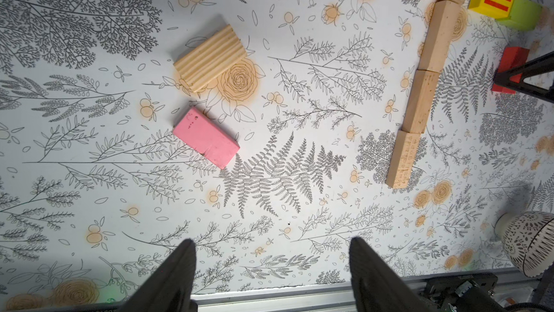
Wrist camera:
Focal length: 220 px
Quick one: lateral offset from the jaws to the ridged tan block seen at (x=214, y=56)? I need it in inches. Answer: 2.0 in to the left
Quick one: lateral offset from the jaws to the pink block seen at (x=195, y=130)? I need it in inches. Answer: 2.8 in to the left
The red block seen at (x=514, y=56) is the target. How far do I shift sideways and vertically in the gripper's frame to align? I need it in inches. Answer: 13.8 in to the right, 1.2 in up
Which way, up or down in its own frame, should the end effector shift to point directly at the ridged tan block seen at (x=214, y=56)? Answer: up
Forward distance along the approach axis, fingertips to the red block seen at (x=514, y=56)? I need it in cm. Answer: 25.2 cm
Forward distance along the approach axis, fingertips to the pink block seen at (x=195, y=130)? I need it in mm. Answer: 118 mm
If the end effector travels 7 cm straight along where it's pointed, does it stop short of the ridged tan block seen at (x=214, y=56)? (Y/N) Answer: Y
